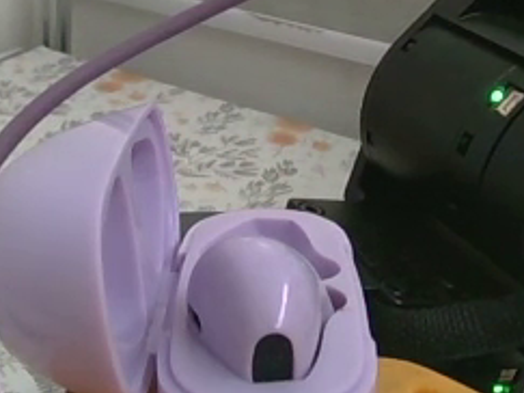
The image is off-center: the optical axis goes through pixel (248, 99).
Relative to the camera, where is the lilac earbud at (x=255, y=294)? Axes are x right, y up, z backward; units are centimeters. -> (0.1, -1.7, -7.4)
